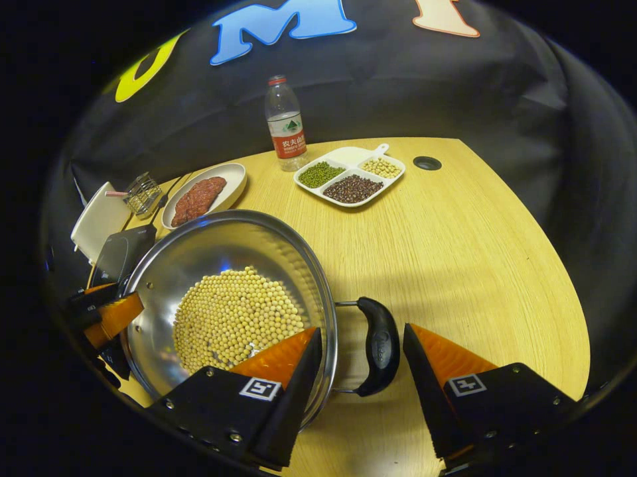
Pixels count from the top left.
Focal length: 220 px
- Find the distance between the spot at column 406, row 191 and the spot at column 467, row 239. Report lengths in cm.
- 12.8 centimeters
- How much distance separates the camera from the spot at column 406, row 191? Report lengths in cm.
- 29.5 centimeters
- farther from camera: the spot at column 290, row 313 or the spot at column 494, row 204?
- the spot at column 494, row 204
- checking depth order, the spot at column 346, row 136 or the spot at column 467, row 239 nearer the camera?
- the spot at column 467, row 239
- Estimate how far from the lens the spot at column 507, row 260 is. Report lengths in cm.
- 17.6 centimeters
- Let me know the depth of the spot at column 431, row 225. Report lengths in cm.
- 23.9 centimeters
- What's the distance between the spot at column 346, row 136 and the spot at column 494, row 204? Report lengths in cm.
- 37.4 centimeters
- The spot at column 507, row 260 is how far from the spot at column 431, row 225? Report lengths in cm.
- 11.1 centimeters
